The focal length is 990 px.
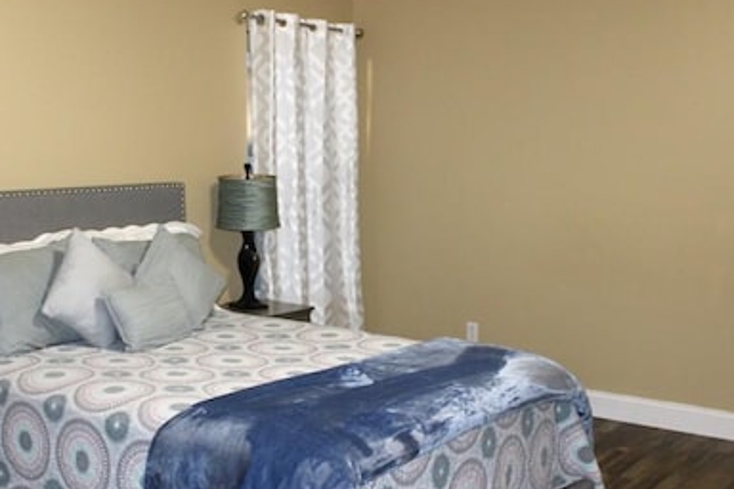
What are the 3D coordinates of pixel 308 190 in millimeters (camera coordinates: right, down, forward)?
(-336, -312, 5675)

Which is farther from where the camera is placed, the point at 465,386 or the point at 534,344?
the point at 534,344

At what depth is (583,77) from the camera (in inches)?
210

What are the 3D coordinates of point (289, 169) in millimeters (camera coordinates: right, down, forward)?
(-436, -423, 5549)

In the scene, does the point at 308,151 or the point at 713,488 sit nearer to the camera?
the point at 713,488

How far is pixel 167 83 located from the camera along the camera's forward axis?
195 inches

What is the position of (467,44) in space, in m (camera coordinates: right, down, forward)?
(0.56, -1.13, 5.71)

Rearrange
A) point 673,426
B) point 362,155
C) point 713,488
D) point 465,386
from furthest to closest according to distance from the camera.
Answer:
point 362,155
point 673,426
point 713,488
point 465,386

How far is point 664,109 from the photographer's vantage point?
5126 mm

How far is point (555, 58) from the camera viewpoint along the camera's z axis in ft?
17.8

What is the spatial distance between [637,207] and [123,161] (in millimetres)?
2623

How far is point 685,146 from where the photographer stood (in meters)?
5.08

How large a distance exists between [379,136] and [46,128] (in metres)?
2.32

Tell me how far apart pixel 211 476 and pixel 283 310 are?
235 centimetres

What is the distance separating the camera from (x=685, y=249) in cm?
511

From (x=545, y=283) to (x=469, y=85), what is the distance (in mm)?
1209

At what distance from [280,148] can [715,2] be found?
7.58ft

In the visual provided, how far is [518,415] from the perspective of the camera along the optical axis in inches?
133

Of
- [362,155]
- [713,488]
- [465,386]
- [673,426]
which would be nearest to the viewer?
[465,386]

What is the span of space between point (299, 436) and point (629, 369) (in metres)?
3.09

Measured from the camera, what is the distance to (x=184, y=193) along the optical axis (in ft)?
16.6

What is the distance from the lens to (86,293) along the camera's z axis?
12.2 feet
